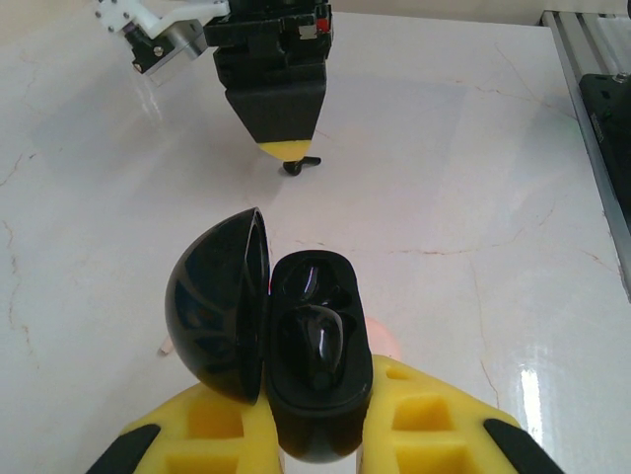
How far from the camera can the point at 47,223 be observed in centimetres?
28.8

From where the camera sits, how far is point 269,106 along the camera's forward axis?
0.230 metres

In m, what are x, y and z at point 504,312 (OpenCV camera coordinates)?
(0.113, 0.047, 0.231)

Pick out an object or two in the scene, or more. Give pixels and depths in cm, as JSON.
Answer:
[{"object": "loose earbud", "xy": [294, 168], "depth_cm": 31.2}, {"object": "open black charging case", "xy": [315, 365], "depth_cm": 7.1}]

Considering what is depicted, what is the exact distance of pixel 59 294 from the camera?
0.246 meters

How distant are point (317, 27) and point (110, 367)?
218 mm

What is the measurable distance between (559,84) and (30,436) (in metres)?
0.526

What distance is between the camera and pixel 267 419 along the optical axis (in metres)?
0.067

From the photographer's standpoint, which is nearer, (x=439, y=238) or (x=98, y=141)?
(x=439, y=238)

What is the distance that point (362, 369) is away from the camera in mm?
76

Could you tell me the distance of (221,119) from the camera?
0.378 meters

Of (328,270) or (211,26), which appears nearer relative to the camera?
(328,270)

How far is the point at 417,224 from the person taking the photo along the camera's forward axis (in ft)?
0.918

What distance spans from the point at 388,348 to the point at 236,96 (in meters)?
0.169

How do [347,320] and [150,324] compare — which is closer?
[347,320]

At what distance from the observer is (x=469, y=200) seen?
29.5 cm

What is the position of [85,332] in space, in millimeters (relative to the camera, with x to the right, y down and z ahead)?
(-137, 58, 228)

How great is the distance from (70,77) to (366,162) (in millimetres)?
372
